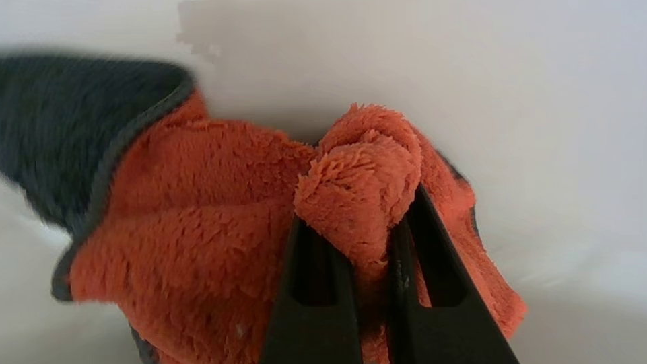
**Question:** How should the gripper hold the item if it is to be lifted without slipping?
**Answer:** Pinch a thick fold firmly, then lift slowly.

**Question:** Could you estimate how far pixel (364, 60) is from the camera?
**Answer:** 170 mm.

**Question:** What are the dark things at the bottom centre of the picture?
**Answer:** The gripper's jaws.

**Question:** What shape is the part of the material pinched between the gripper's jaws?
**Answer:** It is a rounded, bunched-up fold that bulges above the jaws.

